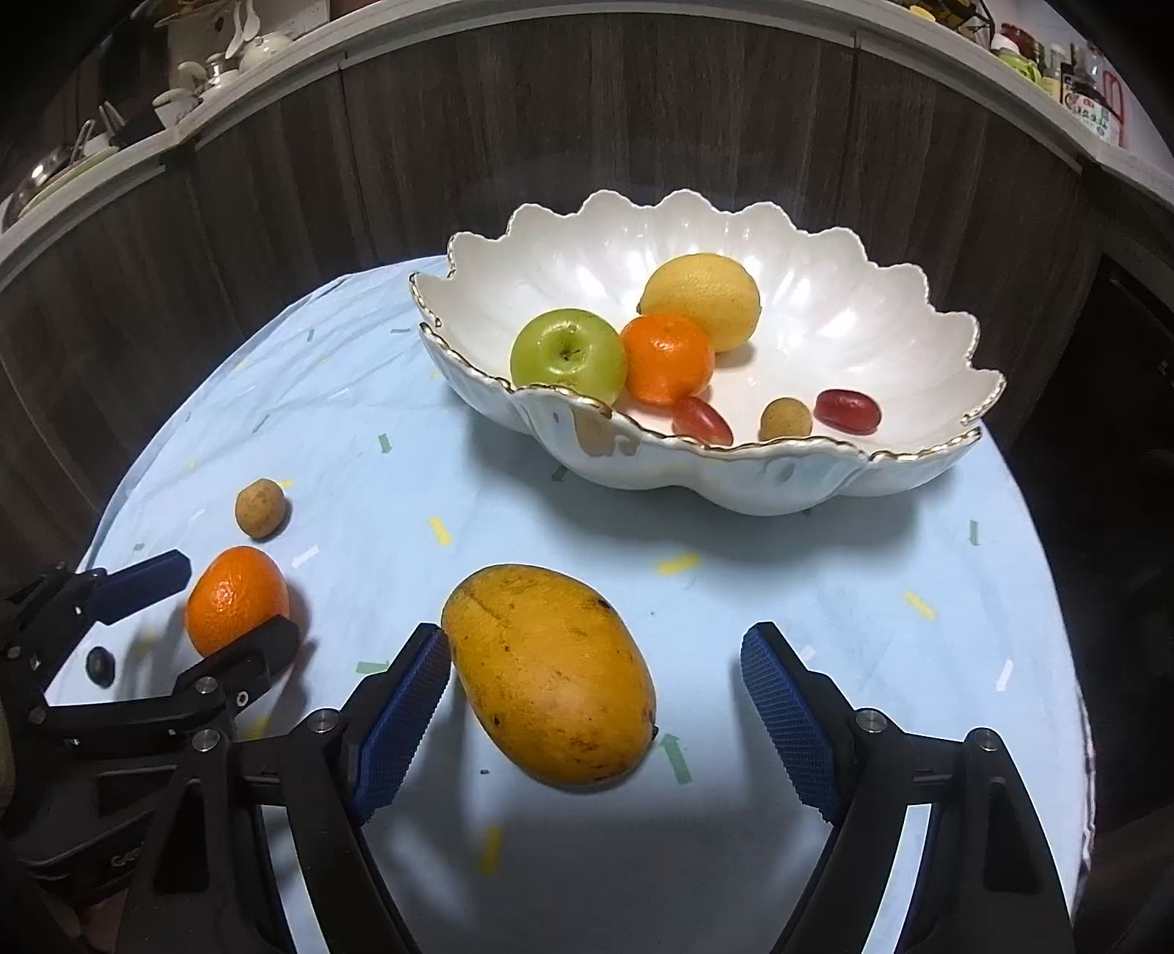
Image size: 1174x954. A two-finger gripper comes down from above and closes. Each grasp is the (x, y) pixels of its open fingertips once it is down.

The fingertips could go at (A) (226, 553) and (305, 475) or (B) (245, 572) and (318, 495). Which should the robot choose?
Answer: A

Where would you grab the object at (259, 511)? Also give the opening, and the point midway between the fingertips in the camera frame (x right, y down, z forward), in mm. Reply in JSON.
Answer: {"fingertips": [[234, 556], [305, 484]], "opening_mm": 50, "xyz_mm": [-151, 6, 172]}

